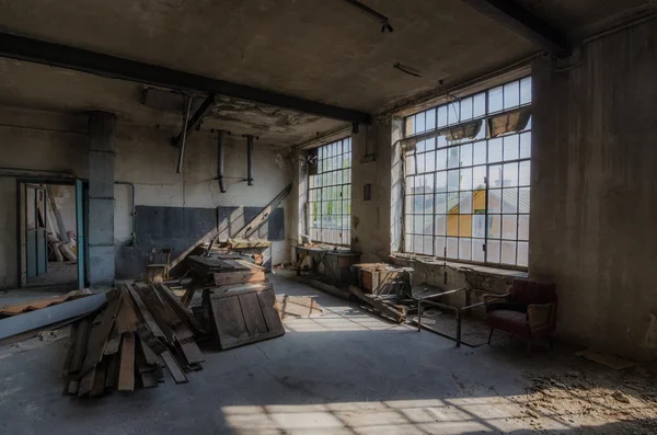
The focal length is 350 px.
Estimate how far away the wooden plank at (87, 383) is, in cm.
309.6
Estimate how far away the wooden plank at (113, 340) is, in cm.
343.4
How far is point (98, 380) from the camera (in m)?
3.157
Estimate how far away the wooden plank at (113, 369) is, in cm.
323.8
